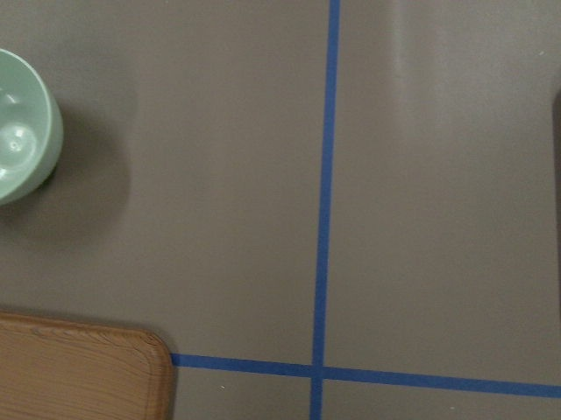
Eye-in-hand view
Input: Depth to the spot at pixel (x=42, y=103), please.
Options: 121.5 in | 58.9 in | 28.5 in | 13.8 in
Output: 13.8 in
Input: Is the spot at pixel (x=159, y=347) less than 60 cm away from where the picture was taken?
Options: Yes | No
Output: Yes
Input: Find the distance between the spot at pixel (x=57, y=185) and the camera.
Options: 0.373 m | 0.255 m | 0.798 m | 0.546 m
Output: 0.373 m
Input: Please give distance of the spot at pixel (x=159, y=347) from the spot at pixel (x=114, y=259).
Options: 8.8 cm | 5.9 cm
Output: 8.8 cm
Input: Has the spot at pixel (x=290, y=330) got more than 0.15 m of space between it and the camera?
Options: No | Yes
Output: Yes
